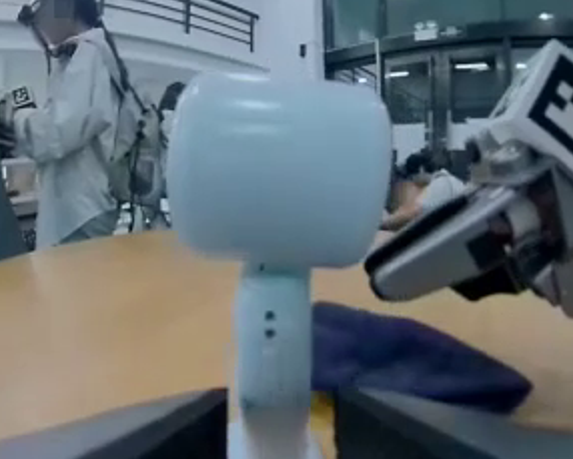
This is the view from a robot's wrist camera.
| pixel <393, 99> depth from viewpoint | 365 cm |
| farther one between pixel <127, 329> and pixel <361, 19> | pixel <361, 19> |
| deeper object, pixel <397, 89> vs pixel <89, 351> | pixel <397, 89> |
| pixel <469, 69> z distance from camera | 298 cm |
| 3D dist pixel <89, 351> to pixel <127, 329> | 4 cm |
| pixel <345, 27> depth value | 385 cm |
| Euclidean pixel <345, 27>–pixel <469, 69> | 184 cm |
